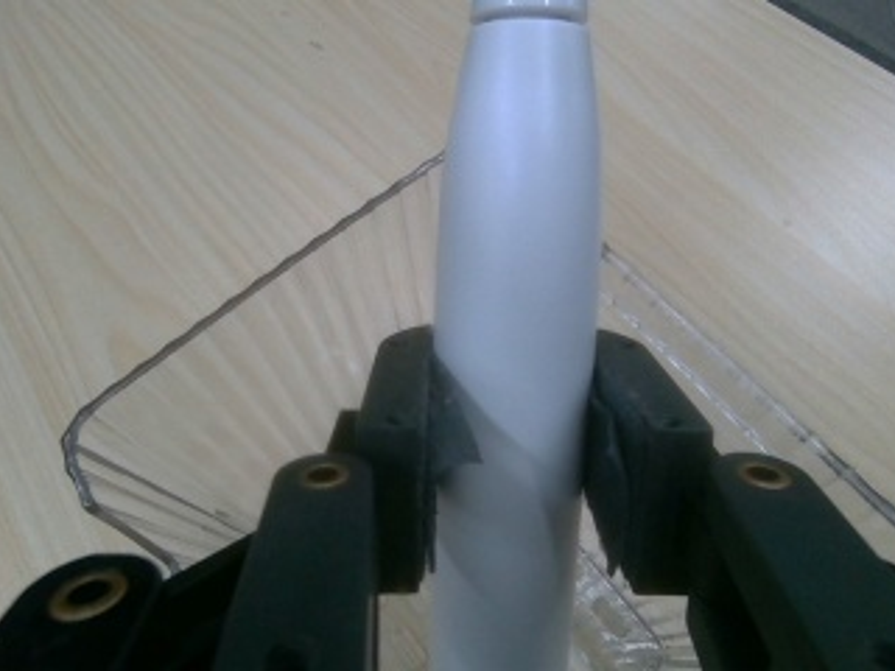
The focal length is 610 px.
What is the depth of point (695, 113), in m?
0.282
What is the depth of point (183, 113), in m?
0.284
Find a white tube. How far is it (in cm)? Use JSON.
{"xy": [518, 230], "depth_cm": 8.3}
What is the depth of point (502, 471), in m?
0.088
